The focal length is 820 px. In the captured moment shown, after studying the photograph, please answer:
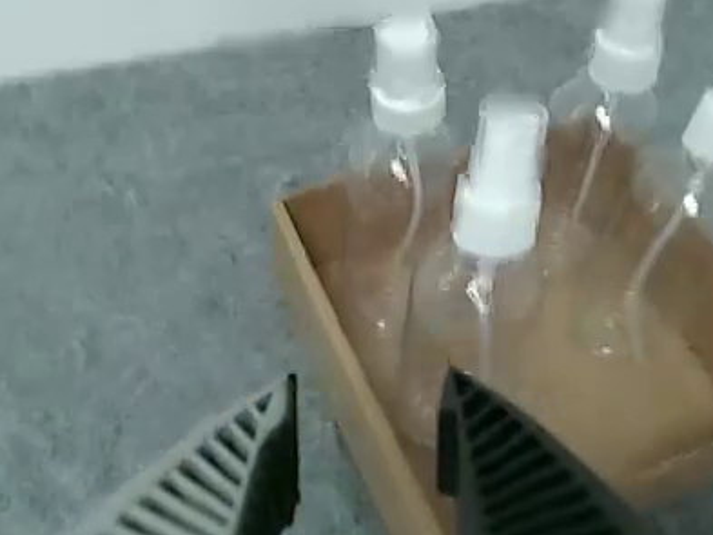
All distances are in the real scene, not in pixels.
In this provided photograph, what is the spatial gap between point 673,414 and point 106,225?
0.755 feet

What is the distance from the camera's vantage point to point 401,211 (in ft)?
0.914

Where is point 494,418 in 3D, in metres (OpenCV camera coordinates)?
(0.020, 0.022, 0.118)

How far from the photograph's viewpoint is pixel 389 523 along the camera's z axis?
257 mm

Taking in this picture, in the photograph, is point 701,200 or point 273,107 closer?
point 701,200

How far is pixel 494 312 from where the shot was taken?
23.3cm

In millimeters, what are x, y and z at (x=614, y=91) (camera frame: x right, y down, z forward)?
(85, -58, 266)

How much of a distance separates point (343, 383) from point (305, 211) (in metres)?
0.074

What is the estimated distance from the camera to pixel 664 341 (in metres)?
0.301

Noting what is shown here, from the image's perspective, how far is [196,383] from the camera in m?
0.295

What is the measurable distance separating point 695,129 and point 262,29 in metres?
0.247

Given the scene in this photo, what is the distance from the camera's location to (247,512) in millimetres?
97

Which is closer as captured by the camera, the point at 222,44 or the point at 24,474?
the point at 24,474

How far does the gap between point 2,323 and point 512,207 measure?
20.3 cm

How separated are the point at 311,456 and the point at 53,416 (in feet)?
0.298

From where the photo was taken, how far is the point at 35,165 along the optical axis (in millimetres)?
356

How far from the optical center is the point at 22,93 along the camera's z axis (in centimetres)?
38.1

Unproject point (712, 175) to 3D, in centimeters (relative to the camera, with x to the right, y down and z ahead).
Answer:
(11.1, -2.9, 25.1)

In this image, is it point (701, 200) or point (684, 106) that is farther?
point (684, 106)

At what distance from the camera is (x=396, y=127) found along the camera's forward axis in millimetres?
241
